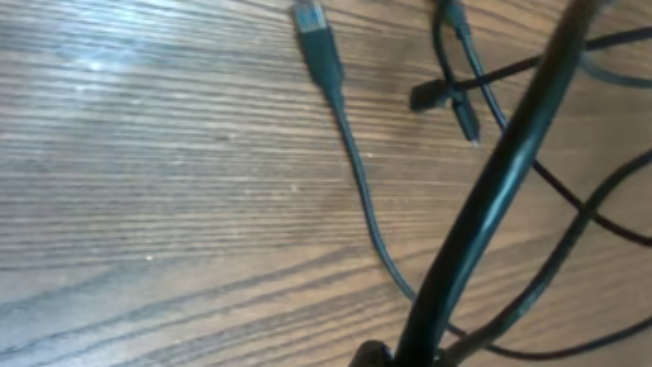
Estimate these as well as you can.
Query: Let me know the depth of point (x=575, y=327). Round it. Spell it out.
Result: Forty centimetres
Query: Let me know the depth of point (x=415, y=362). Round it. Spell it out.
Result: Eight centimetres
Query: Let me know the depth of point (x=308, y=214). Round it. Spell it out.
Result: Twenty-nine centimetres
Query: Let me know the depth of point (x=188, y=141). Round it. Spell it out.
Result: Twenty-six centimetres
